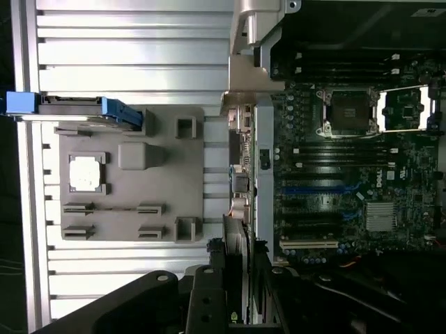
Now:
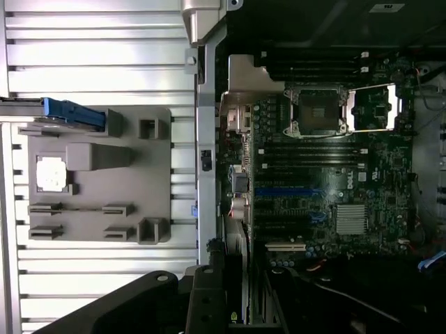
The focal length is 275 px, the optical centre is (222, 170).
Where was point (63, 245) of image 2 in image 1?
[94, 245]
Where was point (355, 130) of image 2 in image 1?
[385, 130]
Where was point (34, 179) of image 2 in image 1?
[67, 179]
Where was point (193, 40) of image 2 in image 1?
[250, 41]
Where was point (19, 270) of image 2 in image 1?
[48, 271]
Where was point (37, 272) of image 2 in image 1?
[68, 273]
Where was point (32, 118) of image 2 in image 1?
[85, 117]
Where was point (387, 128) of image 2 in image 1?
[420, 128]
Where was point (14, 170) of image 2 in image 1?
[44, 170]
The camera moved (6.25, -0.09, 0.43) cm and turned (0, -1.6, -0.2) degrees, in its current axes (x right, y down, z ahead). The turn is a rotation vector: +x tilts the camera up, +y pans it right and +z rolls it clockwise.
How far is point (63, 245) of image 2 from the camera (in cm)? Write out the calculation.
Match in image 1: (94, 245)
Lens distortion: small
Without the rotation = (94, 245) rotated by (0, 1.6, 0.2) degrees = (103, 244)
Disparity in x = 103 - 63 = 40 px
Pixels from centre = 103 - 222 = -119 px
Depth = (focal length * move right - pixels from centre * move ahead) / disparity = (275 * 6.25 - (-119) * 0.43) / 40 = (1718.75 - (-51.17)) / 40 = 1769.92 / 40 = 44.2 cm
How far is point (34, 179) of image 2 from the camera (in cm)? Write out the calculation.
Match in image 1: (67, 179)
Lens distortion: small
Without the rotation = (67, 179) rotated by (0, 1.6, 0.2) degrees = (77, 178)
Disparity in x = 77 - 34 = 43 px
Pixels from centre = 77 - 222 = -145 px
Depth = (focal length * move right - pixels from centre * move ahead) / disparity = (275 * 6.25 - (-145) * 0.43) / 43 = (1718.75 - (-62.35)) / 43 = 1781.1 / 43 = 41.4 cm
